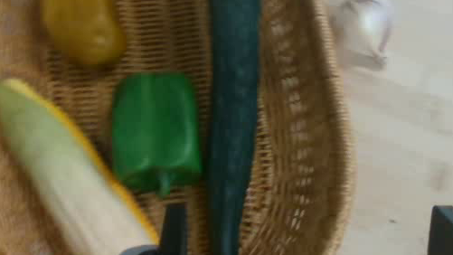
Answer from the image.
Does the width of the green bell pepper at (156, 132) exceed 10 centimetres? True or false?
False.

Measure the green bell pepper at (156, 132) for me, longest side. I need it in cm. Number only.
9

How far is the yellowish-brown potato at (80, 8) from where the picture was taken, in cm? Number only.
40

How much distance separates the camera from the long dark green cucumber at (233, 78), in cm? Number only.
35

